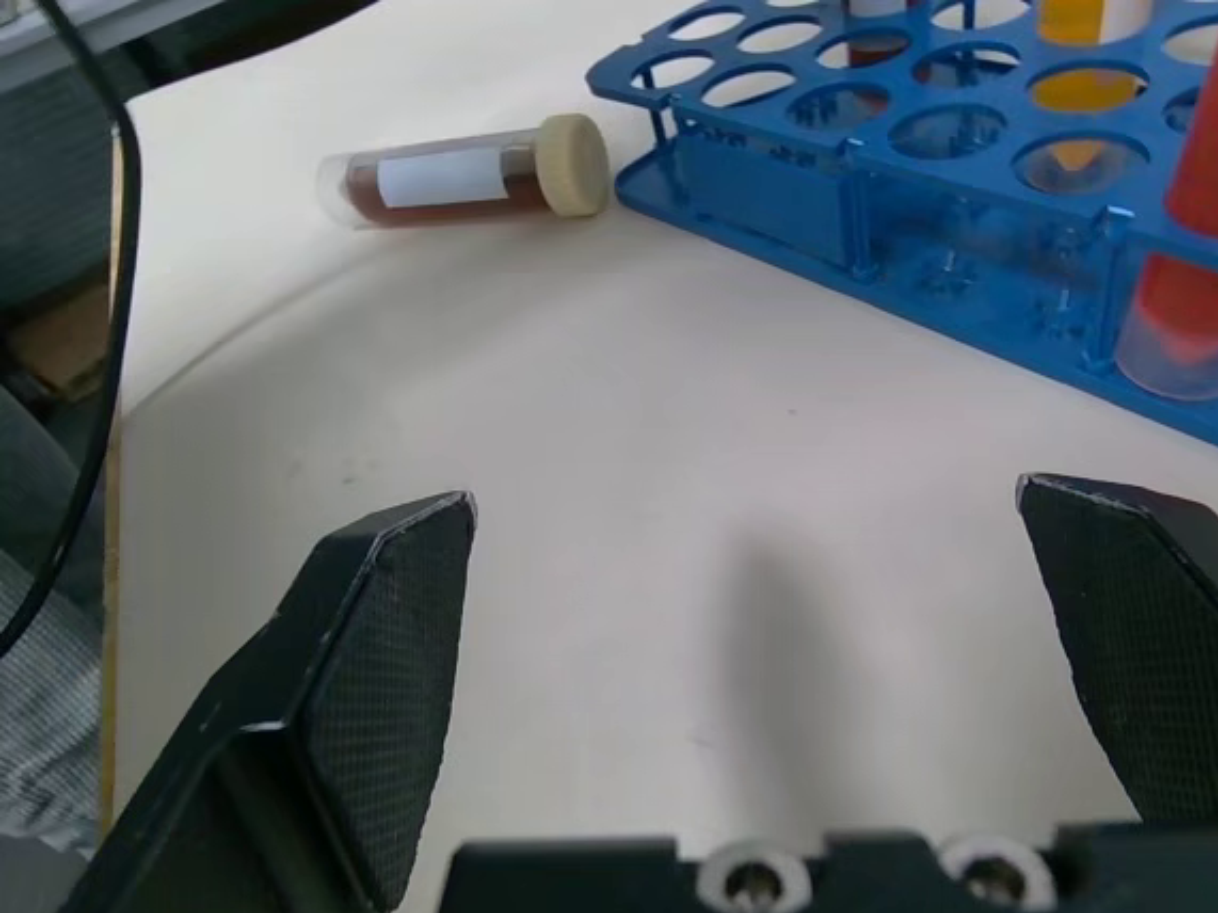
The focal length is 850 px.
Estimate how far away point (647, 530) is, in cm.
19.5
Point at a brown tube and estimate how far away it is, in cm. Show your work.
Location: (459, 175)
Opposite edges: (461, 140), (466, 221)
Span in the image = √((466 - 461)² + (221 - 140)²) = 81 px
Physical span ≈ 2.9 cm
Distance from the camera = focal length · physical span / span in the image = 850 · 2.9 / 81 = 30.4 cm
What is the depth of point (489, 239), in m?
0.299
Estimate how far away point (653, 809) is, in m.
0.151
